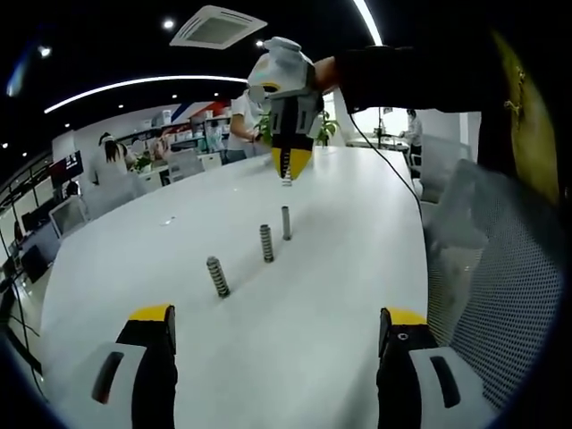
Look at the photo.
Operator: Give me the range from the camera to the point at (357, 332). No need to be exact. Tell me briefly.
Robot: Close to 16 centimeters.
Operator: At what distance from the camera does the point at (174, 259) appear? No need to be exact. Tell me briefly.
Robot: Around 30 centimeters.
Operator: If you stretched a string from the point at (174, 259) straight to the point at (357, 332), how long would it be? No need to be exact. Tell me briefly.
Robot: Straight line: 31 centimeters.
Operator: I need to know which of the point at (144, 281) and the point at (340, 323) is farther from the camera. Tell me briefly.
Robot: Farther: the point at (144, 281)
Operator: How far back from the lens is the point at (135, 129)? No need to be exact. Answer in a sentence.
Robot: It's 331 centimeters away.
Operator: In this picture, how far from the camera is the point at (176, 119)? No need to be exact. Answer in a sentence.
Robot: It's about 410 centimeters away.
Operator: how far away is the point at (311, 250) from the camera in this shot
No need to be exact. Tell me briefly.
Robot: 30 centimeters, roughly.
